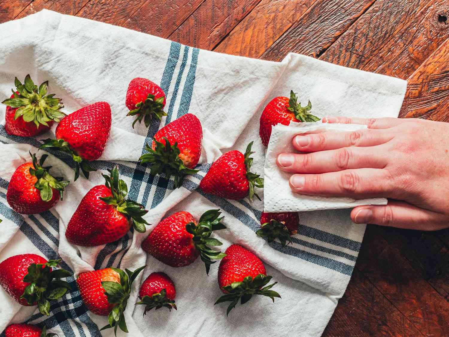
Q: Find the real distance, not the image one, between the strawberry at pixel (185,239) and the folded paper towel at pixel (280,177). A rough figure will do.
A: ~3 inches.
Q: Would the strawberry at pixel (185,239) go between two walls 0.8 inches apart? Yes or no?
A: No.
Q: How wide should I open the fingers to get around the folded paper towel at pixel (280,177)? A rough figure will do.
A: ~4 inches.
